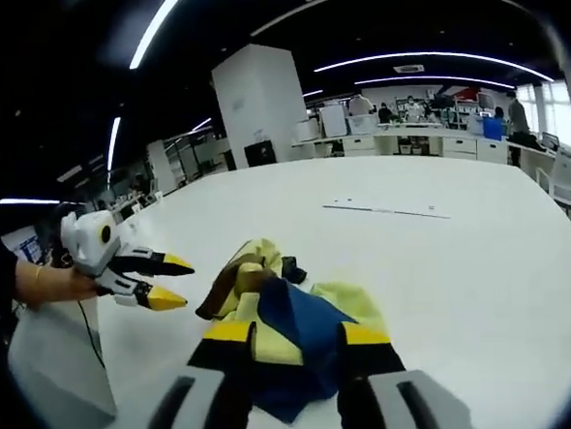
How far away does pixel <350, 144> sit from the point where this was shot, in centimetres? Somewhere near 216.0 centimetres.
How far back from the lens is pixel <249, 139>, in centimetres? 296.1 centimetres or so.
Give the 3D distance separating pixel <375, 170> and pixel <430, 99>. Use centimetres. They're about 580.8 centimetres apart.
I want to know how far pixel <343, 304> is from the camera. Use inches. The camera is 7.8 inches from pixel <343, 304>.
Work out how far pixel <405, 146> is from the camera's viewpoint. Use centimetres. I'd say 382.8 centimetres.
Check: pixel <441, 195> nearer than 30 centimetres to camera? no
